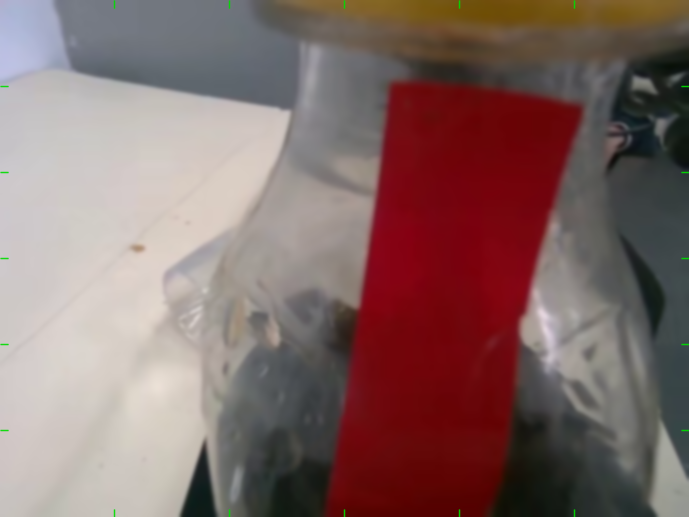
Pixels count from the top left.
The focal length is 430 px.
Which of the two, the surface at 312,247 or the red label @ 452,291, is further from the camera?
the surface at 312,247

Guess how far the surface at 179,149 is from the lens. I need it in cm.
48.8 centimeters

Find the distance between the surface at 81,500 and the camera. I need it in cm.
18.7 centimeters

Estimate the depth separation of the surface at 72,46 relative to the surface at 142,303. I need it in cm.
39.8 centimeters

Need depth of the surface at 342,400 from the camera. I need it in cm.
6.2 centimeters

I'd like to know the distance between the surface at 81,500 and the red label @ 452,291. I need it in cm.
21.1 centimeters

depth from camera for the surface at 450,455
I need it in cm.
5.8 centimeters

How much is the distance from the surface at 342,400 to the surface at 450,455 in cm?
1.7 centimeters

